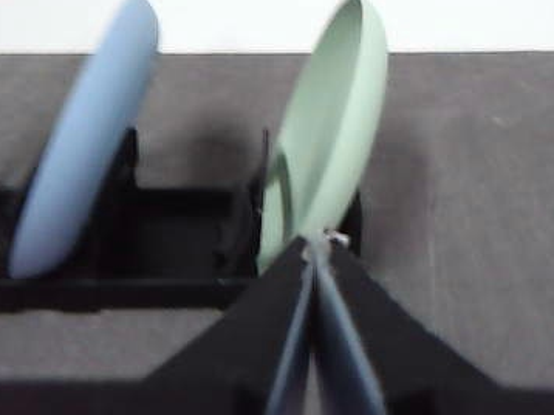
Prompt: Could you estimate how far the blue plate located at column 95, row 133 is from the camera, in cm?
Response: Approximately 37.6 centimeters.

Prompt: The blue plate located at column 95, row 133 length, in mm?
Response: Around 180 millimeters, longest side.

